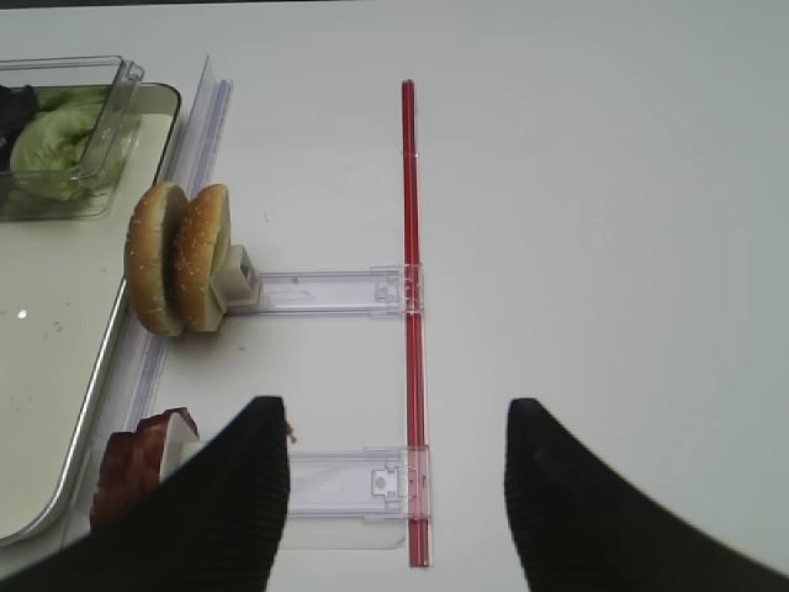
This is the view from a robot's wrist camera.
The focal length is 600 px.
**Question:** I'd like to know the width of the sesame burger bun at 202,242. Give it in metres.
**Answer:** ~0.027 metres

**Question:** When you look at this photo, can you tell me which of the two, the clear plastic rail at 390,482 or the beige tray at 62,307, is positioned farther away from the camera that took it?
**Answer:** the beige tray

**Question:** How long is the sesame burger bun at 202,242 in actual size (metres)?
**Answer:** ~0.085 metres

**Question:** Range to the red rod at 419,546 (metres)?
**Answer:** ~0.313 metres

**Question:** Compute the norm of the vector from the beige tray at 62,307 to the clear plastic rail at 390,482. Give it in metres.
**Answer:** ~0.248 metres

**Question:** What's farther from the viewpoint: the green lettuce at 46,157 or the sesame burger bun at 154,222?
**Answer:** the green lettuce

